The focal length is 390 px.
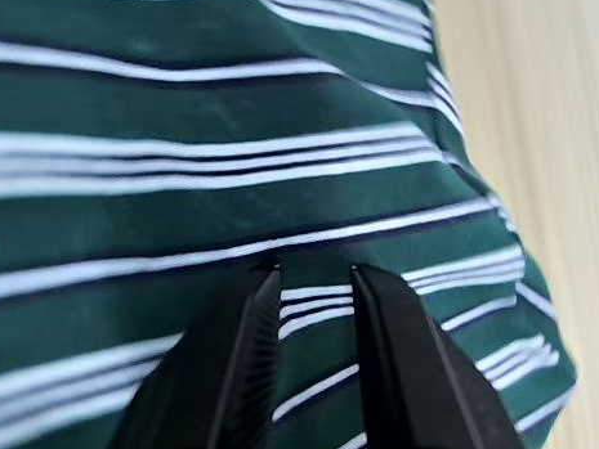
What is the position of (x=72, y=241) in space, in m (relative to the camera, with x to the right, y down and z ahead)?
(-0.049, 0.004, 0.087)

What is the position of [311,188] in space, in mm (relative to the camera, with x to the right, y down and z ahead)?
(3, -11, 115)

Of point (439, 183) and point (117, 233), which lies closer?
point (117, 233)

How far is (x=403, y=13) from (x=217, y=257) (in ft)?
0.387

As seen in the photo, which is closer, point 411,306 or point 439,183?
point 411,306

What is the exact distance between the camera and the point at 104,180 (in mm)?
95

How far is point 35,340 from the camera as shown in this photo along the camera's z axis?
8.2 cm

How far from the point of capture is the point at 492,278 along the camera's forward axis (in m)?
0.141

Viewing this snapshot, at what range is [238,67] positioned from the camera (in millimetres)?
115

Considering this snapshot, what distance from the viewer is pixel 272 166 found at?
109 millimetres

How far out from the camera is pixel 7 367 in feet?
0.265

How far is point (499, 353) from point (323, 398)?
0.252ft

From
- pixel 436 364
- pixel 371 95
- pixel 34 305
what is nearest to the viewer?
pixel 436 364

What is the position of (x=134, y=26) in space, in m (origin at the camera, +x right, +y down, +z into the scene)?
(-0.044, -0.054, 0.110)

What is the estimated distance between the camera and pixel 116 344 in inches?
3.51

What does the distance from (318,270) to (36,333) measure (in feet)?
0.219

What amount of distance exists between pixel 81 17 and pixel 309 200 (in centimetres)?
7.6

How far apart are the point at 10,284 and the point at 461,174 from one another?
14.1 cm

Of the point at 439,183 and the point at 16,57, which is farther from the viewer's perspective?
the point at 439,183

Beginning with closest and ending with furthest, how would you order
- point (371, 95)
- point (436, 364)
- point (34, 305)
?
point (436, 364) < point (34, 305) < point (371, 95)

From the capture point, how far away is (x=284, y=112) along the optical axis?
0.378 feet

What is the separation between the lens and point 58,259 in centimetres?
8.6

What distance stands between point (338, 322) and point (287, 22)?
0.307 ft
